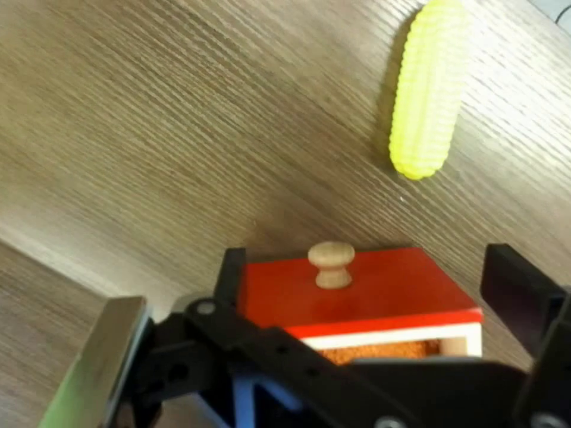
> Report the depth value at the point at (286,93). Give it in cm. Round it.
25 cm
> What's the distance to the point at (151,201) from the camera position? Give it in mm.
271 mm
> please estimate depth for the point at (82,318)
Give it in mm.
295 mm
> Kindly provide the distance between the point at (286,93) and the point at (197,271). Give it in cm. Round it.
12 cm
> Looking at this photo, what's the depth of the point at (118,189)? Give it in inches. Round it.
11 in
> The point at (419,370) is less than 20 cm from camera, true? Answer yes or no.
yes
